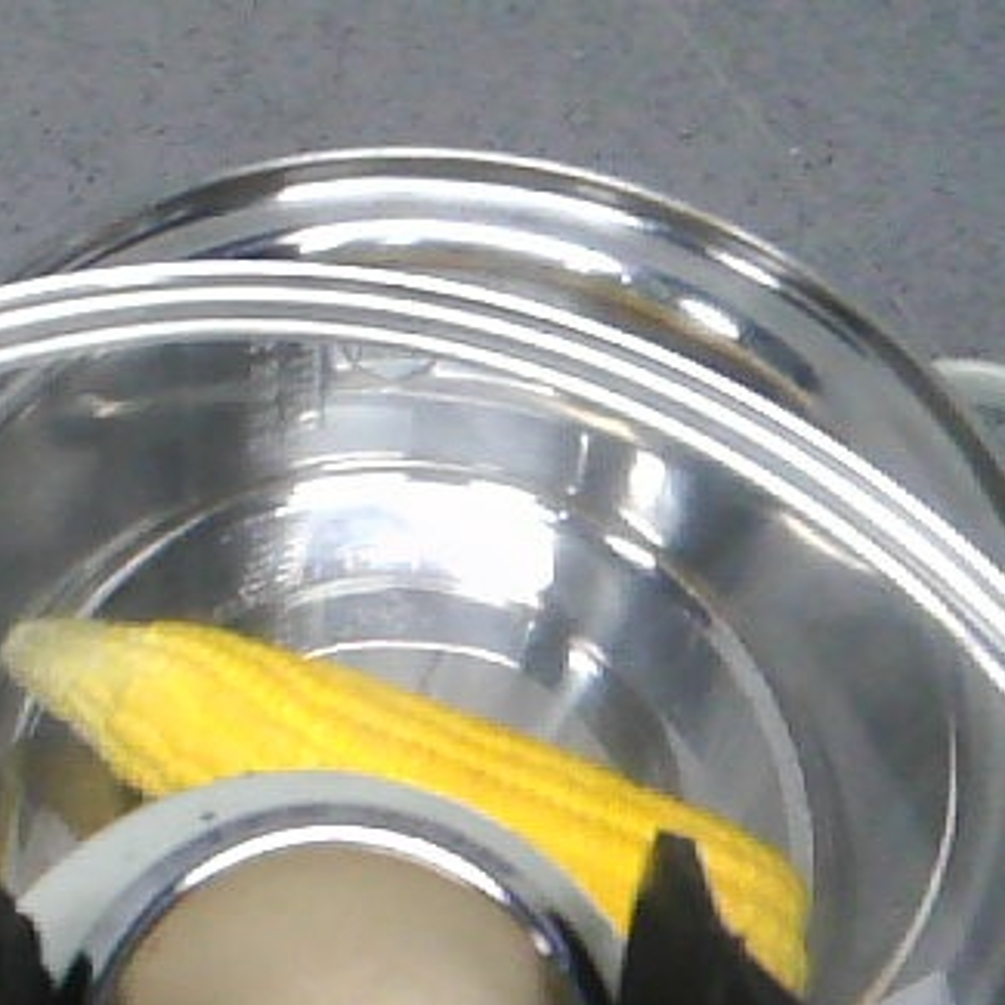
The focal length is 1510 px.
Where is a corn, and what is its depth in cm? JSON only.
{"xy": [180, 703], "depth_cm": 32.0}
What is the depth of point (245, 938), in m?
0.112
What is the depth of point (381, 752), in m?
0.304
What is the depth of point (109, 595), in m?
0.355
